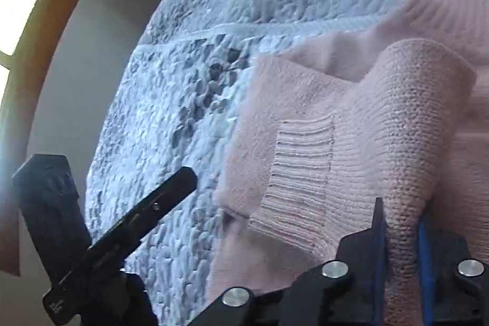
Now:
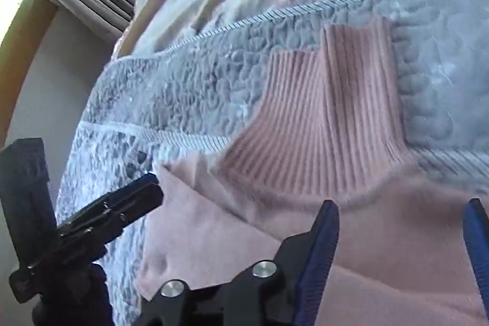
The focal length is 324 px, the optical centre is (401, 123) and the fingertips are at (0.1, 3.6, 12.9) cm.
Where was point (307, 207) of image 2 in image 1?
out of view
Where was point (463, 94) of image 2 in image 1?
out of view
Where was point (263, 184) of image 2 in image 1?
[457, 40]
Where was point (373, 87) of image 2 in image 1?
out of view
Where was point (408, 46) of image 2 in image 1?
out of view
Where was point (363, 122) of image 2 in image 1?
out of view
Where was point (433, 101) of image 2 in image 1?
out of view
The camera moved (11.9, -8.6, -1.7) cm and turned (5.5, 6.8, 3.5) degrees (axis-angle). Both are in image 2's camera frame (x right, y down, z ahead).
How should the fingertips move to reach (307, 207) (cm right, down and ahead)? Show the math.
Same point in image 1: out of view, so can't triangulate
Depth ≈ 22.6 cm
Right of the camera ≈ -6.9 cm
Down from the camera ≈ 6.1 cm
From the fingertips = (right, down, depth) - fingertips = (-6.9, 6.1, 22.6) - (0.1, 3.6, 12.9) = (-7.0, 2.5, 9.7) cm
Would the fingertips close on that exact spot? no
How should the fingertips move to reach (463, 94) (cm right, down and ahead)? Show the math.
Same point in image 1: out of view, so can't triangulate
Depth ≈ 21.4 cm
Right of the camera = (x - centre x) * depth / focal length = (463 - 401) * 21.4 / 324 = 4.1 cm
Down from the camera = (y - centre y) * depth / focal length = (94 - 123) * 21.4 / 324 = -1.9 cm
From the fingertips = (right, down, depth) - fingertips = (4.1, -1.9, 21.4) - (0.1, 3.6, 12.9) = (4.0, -5.5, 8.5) cm
Would the fingertips close on that exact spot? no
